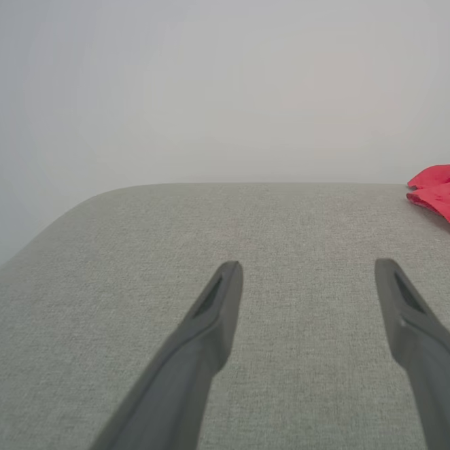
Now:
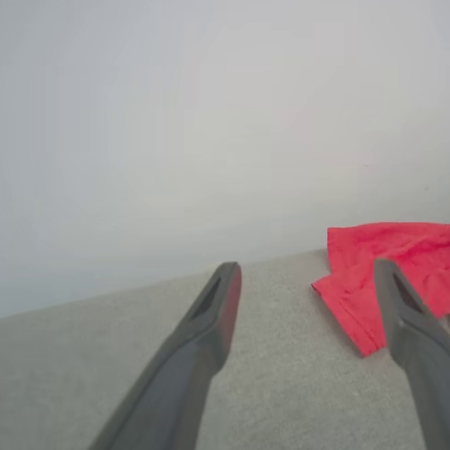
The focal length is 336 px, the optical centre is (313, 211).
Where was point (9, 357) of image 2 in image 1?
[209, 195]
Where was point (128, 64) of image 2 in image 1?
[299, 22]
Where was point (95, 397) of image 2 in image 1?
[264, 214]
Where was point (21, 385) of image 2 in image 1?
[219, 205]
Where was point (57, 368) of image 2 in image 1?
[239, 201]
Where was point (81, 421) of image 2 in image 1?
[256, 221]
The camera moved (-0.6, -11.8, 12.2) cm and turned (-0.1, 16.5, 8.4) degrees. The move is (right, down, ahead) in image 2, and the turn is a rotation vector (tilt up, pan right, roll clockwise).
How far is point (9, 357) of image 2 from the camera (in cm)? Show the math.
In image 1: (209, 195)
Lens distortion: too large to triangulate
Estimated depth ≈ 27.1 cm
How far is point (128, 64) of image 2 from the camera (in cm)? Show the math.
In image 1: (299, 22)
Lens distortion: small
With the camera's turn undone = (299, 22) rotated by (0.1, -16.5, -8.4) degrees = (168, 20)
Parallax in y = 20 - 64 = -44 px
Pixels from centre = 20 - 211 = -191 px
Depth = (focal length × move down - pixels from centre × move ahead) / parallax = (336 × (-11.8) - (-191) × 12.2) / (-44) = (-3964.8 - (-2330.2)) / (-44) = -1634.6 / (-44) = 37.1 cm
